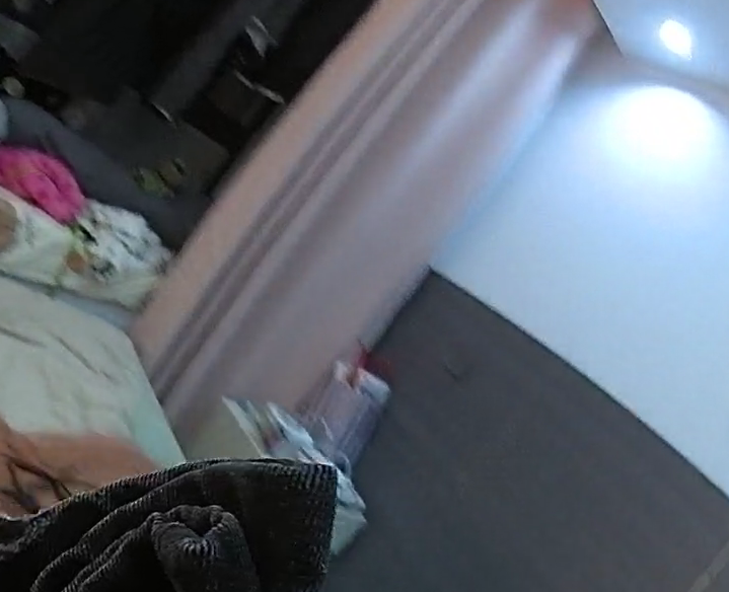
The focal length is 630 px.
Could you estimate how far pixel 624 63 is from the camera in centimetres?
204.7

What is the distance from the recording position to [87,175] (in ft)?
5.396

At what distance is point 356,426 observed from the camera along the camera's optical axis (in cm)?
187.4

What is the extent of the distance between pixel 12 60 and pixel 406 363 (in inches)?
64.77

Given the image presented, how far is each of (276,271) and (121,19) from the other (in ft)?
2.774

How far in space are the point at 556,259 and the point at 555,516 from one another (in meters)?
0.774

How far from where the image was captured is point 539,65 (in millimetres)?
1924

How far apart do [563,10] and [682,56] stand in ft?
1.388

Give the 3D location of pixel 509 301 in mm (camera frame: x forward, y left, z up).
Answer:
(1887, -444, -2)

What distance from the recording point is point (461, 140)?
6.072 feet

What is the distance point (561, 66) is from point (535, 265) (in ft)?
2.375

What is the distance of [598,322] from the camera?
169.6 cm

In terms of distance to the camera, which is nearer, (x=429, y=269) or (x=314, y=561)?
(x=314, y=561)

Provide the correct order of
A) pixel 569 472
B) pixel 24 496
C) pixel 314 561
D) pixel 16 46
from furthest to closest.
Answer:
pixel 16 46 > pixel 569 472 > pixel 24 496 > pixel 314 561

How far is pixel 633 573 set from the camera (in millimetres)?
1285

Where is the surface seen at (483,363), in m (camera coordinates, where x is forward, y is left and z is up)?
(1.820, -0.351, -0.186)

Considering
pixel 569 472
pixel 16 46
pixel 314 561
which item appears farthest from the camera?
pixel 16 46

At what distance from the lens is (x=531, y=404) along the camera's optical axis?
166.9 cm

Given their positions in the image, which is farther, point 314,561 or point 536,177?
point 536,177

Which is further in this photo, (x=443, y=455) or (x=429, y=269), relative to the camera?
(x=429, y=269)

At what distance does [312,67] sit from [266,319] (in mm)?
784

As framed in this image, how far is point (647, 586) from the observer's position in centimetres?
125.2

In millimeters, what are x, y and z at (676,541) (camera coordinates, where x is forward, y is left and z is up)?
(1273, -771, -515)
